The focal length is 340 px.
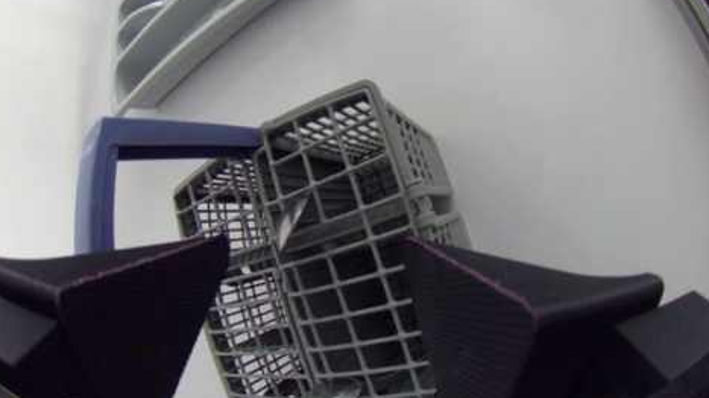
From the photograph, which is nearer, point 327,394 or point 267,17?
point 327,394

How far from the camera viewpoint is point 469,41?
23.2cm

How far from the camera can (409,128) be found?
18.4 cm

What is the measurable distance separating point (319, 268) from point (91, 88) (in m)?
0.700

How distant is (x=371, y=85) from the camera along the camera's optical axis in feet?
0.463

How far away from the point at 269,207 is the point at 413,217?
7.0 cm

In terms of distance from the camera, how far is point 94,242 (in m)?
0.079

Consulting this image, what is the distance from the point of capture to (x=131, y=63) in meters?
0.379

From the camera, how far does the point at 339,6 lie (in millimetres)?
280

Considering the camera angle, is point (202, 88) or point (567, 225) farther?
point (202, 88)

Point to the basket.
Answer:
(349, 196)

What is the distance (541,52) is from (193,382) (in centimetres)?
52.5

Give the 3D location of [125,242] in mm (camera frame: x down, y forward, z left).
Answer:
(78, 446, 351)

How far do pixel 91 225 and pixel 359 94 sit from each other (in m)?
0.115

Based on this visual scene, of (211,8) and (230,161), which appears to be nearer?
(230,161)

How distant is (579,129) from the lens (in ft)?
0.658

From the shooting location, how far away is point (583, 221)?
0.201m

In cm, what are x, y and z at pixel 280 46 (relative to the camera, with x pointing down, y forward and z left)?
(-15.0, 31.0, 7.3)
